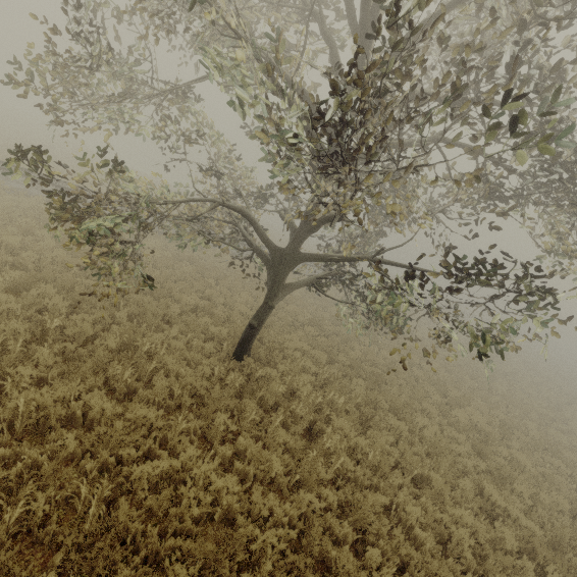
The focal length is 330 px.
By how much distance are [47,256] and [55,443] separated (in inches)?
309

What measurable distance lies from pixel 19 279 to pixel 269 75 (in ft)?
27.6

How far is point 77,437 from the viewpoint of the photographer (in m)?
5.78

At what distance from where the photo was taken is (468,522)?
7037 mm

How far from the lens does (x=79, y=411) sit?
580cm

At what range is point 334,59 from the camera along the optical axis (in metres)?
7.97

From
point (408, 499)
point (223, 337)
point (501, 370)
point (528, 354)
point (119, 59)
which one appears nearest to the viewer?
point (408, 499)

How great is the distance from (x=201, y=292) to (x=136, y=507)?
9.57 m

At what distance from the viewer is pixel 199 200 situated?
8415 mm

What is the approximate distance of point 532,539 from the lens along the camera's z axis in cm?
727

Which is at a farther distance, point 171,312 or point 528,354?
point 528,354

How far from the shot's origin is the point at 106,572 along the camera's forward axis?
3927 mm

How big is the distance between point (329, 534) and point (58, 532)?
4301 mm

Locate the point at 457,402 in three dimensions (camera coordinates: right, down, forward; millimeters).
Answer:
(7142, 4813, 13675)

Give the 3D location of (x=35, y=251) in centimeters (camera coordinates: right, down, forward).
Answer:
(-797, -117, 1043)

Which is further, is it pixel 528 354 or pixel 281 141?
pixel 528 354

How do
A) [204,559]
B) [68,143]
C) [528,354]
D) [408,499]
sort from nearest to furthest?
[204,559], [408,499], [528,354], [68,143]

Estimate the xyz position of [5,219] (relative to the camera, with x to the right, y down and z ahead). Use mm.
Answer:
(-10655, -2589, 12498)

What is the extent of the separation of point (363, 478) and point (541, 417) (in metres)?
14.5

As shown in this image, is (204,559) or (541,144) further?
(204,559)

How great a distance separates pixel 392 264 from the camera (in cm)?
766

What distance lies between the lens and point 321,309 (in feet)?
61.4
